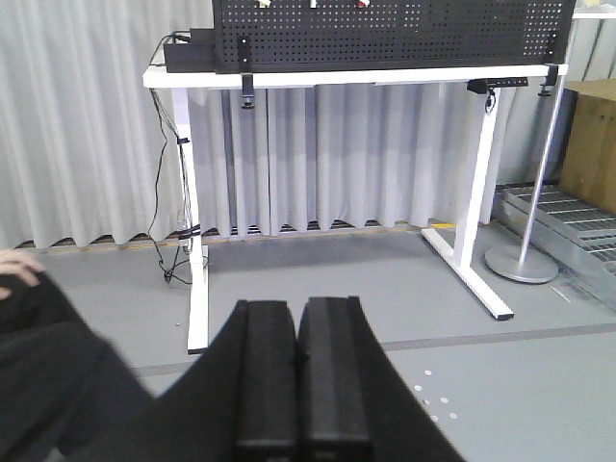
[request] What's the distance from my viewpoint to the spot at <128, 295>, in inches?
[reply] 69.4
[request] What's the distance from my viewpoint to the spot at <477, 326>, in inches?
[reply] 63.4
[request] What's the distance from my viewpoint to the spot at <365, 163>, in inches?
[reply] 82.8
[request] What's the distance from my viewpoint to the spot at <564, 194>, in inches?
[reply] 85.1
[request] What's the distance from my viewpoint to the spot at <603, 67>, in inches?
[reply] 90.0
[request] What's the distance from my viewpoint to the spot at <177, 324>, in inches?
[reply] 63.1
